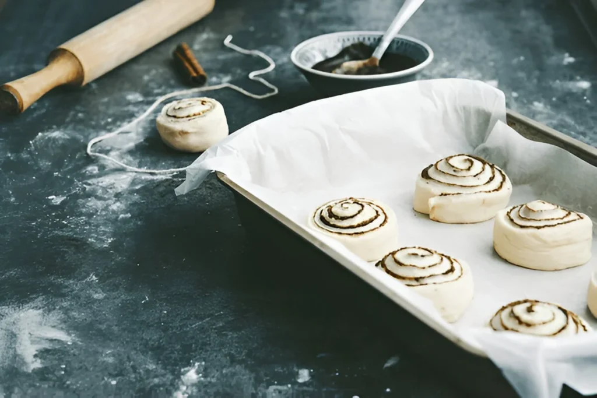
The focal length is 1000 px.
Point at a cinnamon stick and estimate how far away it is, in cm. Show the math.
Position in the image: (189, 65)
Endpoints: (176, 46), (202, 85)
Span in pixels = sqrt((202 - 176)^2 + (85 - 46)^2) = 47 px
Actual span ≈ 5.0 cm
Depth = focal length * actual span / span in pixels = 1000 * 5.0 / 47 = 106.4 cm
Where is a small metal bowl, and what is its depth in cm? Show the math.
Position in the image: (350, 81)
Endpoints: (294, 63), (432, 57)
Span in pixels = sqrt((432 - 294)^2 + (63 - 57)^2) = 138 px
Actual span ≈ 13.6 cm
Depth = focal length * actual span / span in pixels = 1000 * 13.6 / 138 = 98.6 cm
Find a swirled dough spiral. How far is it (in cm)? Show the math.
Position in the image: (538, 319)
Endpoints: (493, 316), (590, 326)
Span in pixels = sqrt((590 - 493)^2 + (326 - 316)^2) = 98 px
Actual span ≈ 6.5 cm
Depth = focal length * actual span / span in pixels = 1000 * 6.5 / 98 = 66.3 cm
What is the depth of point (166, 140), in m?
0.92
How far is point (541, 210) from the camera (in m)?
0.75
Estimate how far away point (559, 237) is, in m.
0.74
